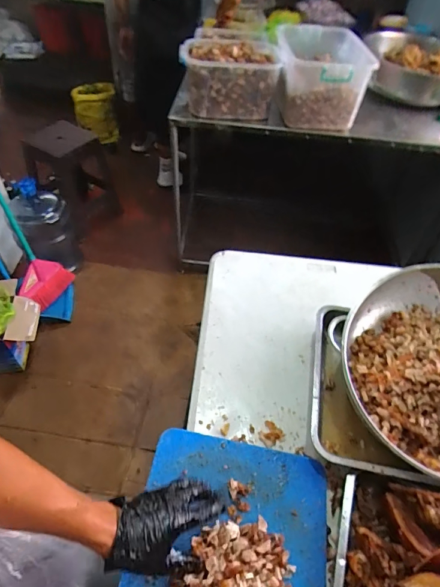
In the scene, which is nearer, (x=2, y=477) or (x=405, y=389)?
(x=2, y=477)

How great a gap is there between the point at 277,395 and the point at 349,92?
1.008 meters

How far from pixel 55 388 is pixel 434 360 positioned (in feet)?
4.342

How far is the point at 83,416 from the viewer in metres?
1.423

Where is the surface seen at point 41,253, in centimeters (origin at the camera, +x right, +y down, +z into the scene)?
(-82.4, -18.4, 173.6)

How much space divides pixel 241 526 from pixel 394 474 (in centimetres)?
26.1

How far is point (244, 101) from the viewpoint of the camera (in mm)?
1254

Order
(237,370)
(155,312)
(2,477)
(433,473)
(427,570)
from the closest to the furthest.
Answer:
(2,477) < (427,570) < (433,473) < (237,370) < (155,312)

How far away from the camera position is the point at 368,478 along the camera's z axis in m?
0.630

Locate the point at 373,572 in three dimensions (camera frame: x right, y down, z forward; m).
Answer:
(0.228, 0.413, 0.557)

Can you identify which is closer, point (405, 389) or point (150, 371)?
point (405, 389)

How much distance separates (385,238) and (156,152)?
5.077 ft

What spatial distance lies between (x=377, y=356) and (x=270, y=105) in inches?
37.11

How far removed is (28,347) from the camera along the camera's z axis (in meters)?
1.542

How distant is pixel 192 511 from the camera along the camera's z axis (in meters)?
0.520

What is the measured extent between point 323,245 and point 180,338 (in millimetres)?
870

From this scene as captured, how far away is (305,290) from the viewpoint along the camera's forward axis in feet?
3.056

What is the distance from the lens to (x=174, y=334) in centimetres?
155.1

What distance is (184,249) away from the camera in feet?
6.237

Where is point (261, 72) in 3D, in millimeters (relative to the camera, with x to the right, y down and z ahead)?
(130, -687, 1168)

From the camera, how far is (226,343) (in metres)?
0.829

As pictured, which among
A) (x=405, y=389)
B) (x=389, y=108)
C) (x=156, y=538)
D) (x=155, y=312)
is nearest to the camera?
(x=156, y=538)
